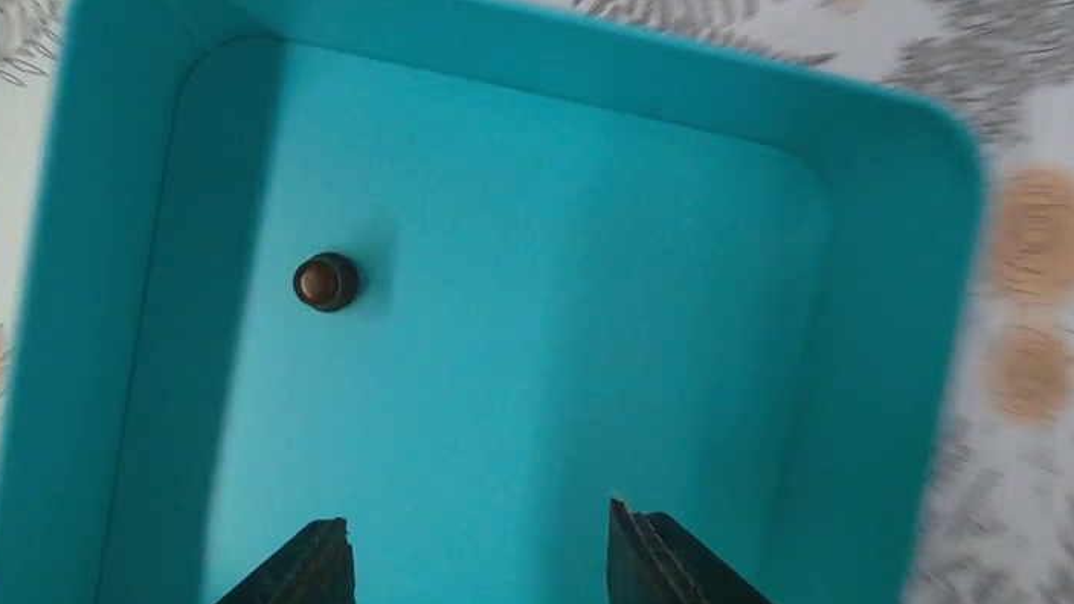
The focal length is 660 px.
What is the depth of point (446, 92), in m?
0.18
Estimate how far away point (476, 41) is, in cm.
14.6
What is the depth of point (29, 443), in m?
0.14
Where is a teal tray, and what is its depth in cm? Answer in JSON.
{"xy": [652, 220], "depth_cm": 18.3}
